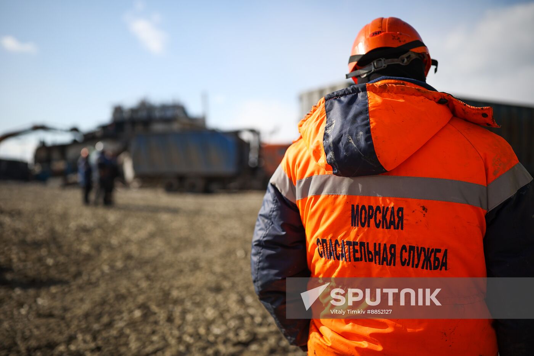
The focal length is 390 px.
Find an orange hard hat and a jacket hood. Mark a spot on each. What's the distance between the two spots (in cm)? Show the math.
Orange hard hat: at (386, 46), depth ≈ 104.8 cm
Jacket hood: at (380, 125), depth ≈ 84.3 cm
Difference in the image plane ≈ 25.0 cm
Depth difference = 104.8 − 84.3 = 20.5 cm
Straight-line distance = √(difference in the image plane² + depth difference²) = √(25.0² + 20.5²) = 32.3 cm
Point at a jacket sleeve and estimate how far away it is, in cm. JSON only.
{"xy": [279, 255], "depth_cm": 106.8}
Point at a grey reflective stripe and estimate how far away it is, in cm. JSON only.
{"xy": [394, 188], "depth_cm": 89.1}
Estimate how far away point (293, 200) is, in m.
1.052
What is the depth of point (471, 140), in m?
0.893
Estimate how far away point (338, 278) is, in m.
0.950
